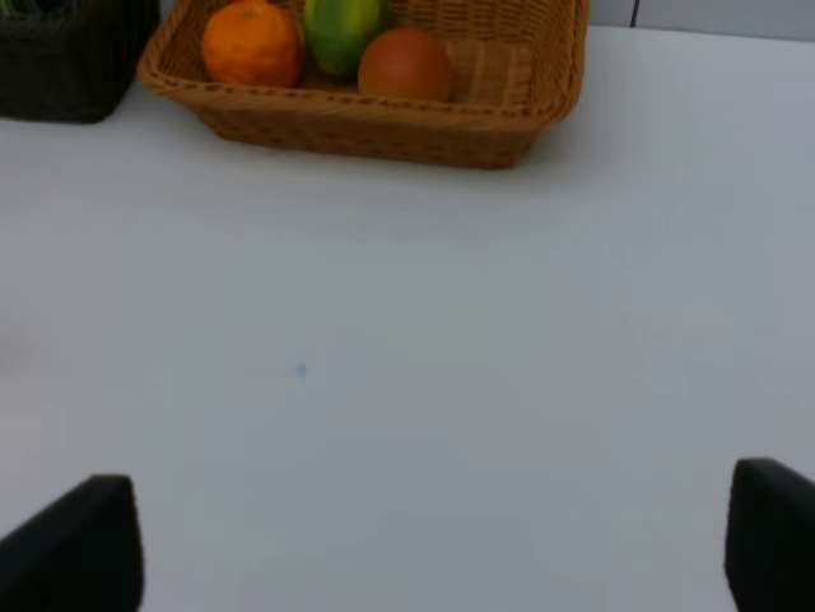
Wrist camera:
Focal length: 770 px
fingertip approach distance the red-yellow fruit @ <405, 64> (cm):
43.2
